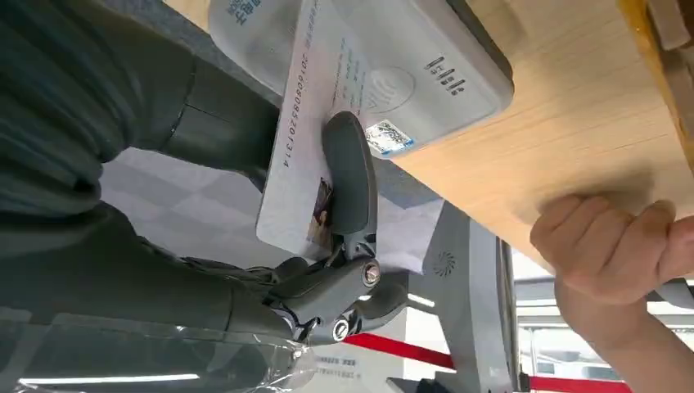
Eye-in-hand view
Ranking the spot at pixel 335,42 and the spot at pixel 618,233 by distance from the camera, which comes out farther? The spot at pixel 618,233
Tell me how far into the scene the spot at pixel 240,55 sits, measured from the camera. ~15.5 cm
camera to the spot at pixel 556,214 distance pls ~29.7 cm
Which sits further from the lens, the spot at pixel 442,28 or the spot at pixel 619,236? The spot at pixel 619,236
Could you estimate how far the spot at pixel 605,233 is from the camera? ~26.7 cm
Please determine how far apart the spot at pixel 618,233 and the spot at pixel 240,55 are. ~28.6 cm
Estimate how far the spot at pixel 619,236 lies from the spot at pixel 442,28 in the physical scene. ~23.2 cm
